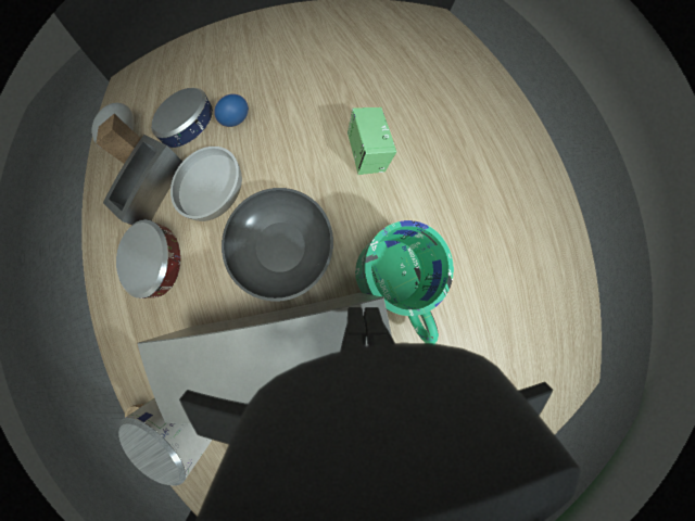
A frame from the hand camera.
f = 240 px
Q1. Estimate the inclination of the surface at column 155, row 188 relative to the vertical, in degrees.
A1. 0

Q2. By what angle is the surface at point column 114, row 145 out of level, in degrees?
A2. 90

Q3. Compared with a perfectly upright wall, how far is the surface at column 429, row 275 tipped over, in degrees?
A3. 2

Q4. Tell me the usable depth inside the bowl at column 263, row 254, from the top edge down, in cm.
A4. 2.8

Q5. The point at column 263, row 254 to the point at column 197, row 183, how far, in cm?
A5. 12.2

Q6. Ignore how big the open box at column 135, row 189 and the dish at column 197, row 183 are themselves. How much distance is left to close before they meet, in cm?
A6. 0.8

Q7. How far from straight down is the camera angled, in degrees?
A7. 9

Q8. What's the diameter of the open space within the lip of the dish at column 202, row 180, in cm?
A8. 8.2

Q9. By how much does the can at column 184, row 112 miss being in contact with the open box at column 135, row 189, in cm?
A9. 0.8

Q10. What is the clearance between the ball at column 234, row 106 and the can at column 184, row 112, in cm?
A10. 1.6

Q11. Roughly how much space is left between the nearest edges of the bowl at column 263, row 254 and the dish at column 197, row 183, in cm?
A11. 2.1

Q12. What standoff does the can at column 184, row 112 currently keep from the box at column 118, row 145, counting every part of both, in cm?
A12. 3.2

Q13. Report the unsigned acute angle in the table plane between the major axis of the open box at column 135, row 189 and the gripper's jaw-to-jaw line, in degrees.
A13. 62

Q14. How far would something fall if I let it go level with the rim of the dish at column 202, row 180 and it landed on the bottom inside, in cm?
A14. 1.5

